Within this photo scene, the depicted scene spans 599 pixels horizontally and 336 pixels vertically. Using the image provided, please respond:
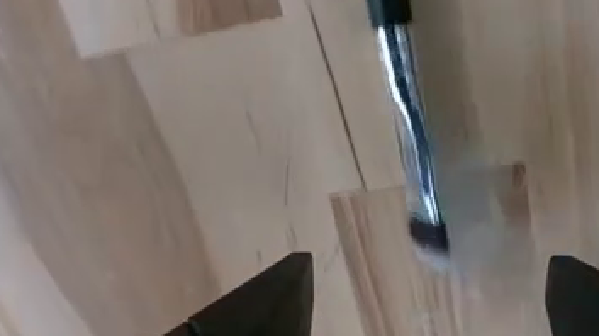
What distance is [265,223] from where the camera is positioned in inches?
5.15

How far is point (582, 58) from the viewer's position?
10.7 centimetres

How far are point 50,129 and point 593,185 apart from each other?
0.401 ft

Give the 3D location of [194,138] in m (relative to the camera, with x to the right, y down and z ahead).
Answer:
(-0.023, -0.006, 0.127)

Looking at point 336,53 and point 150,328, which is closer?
point 336,53

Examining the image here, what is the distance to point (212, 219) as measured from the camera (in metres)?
0.133

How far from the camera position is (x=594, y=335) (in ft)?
0.260

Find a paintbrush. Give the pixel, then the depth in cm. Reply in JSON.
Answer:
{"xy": [399, 72], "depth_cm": 11.5}

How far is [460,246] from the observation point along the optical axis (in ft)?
0.410

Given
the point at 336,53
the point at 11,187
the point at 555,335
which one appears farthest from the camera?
the point at 11,187

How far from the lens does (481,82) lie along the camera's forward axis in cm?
11.2

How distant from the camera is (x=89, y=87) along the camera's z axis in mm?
127

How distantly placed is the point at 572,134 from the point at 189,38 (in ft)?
0.276

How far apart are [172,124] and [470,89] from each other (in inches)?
2.57

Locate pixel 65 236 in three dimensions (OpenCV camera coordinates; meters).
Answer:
(-0.055, 0.017, 0.140)

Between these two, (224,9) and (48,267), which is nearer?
(224,9)

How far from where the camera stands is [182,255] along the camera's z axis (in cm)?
13.7

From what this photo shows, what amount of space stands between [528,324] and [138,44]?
11.1 centimetres
